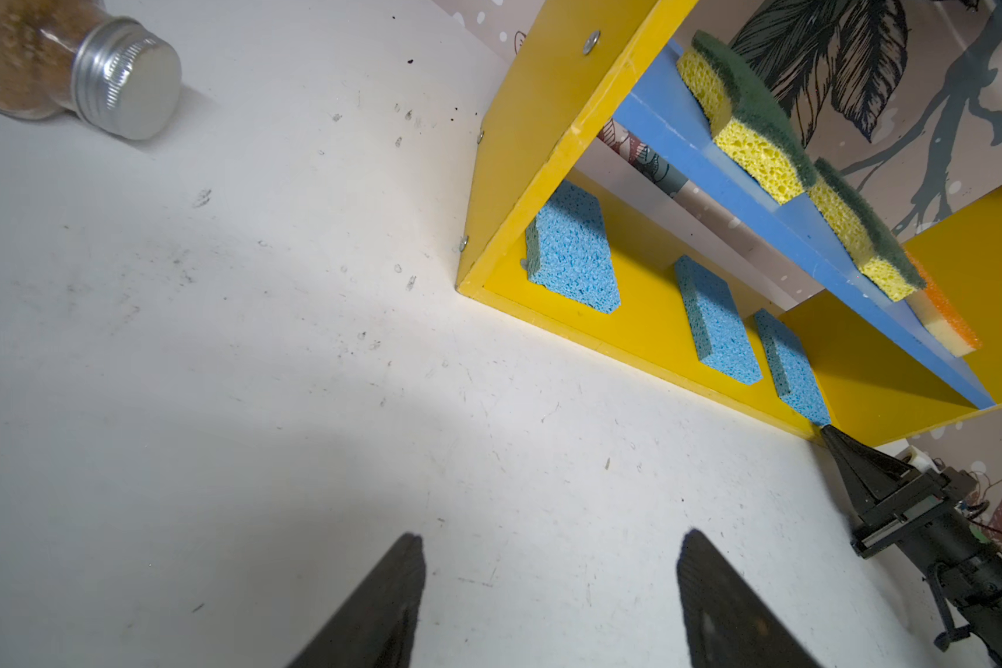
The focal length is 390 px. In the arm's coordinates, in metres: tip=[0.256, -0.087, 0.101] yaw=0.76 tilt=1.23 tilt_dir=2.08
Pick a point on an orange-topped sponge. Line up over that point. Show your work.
Orange-topped sponge: pixel (930, 303)
Going straight down, the gripper lands at: (406, 599)
Gap right in the picture ≈ 0.367 m
Gap up in the picture ≈ 0.208 m
Picture right, in the arm's axes = (cos(yaw), sin(yaw)) = (cos(0.76), sin(0.76)) = (0.725, 0.689)
Picture up, in the arm's axes = (-sin(yaw), cos(yaw)) = (-0.689, 0.725)
Move = gap right × picture right + gap up × picture up = 0.367 × (0.725, 0.689) + 0.208 × (-0.689, 0.725) = (0.123, 0.404) m
Goal = tip + move = (0.256, -0.087) + (0.123, 0.404) = (0.379, 0.317) m
Distance to move = √(0.123² + 0.404²) = 0.422 m
Lined up already (within 0.02 m)? 0.422 ≥ 0.02, so no
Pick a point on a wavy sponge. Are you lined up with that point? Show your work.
Wavy sponge: pixel (751, 129)
Going straight down, the gripper lands at: (406, 599)
Gap right in the picture ≈ 0.080 m
Gap up in the picture ≈ 0.175 m
Picture right, in the arm's axes = (cos(yaw), sin(yaw)) = (cos(0.76), sin(0.76)) = (0.725, 0.689)
Picture up, in the arm's axes = (-sin(yaw), cos(yaw)) = (-0.689, 0.725)
Move = gap right × picture right + gap up × picture up = 0.080 × (0.725, 0.689) + 0.175 × (-0.689, 0.725) = (-0.063, 0.182) m
Goal = tip + move = (0.256, -0.087) + (-0.063, 0.182) = (0.193, 0.095) m
Distance to move = √((-0.063)² + 0.182²) = 0.193 m
Lined up (within 0.02 m)? 0.193 ≥ 0.02, so no
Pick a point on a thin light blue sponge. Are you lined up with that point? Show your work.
Thin light blue sponge: pixel (790, 366)
Going straight down, the gripper lands at: (406, 599)
Gap right in the picture ≈ 0.378 m
Gap up in the picture ≈ 0.221 m
Picture right, in the arm's axes = (cos(yaw), sin(yaw)) = (cos(0.76), sin(0.76)) = (0.725, 0.689)
Picture up, in the arm's axes = (-sin(yaw), cos(yaw)) = (-0.689, 0.725)
Move = gap right × picture right + gap up × picture up = 0.378 × (0.725, 0.689) + 0.221 × (-0.689, 0.725) = (0.122, 0.421) m
Goal = tip + move = (0.256, -0.087) + (0.122, 0.421) = (0.378, 0.334) m
Distance to move = √(0.122² + 0.421²) = 0.438 m
Lined up (within 0.02 m)? 0.438 ≥ 0.02, so no
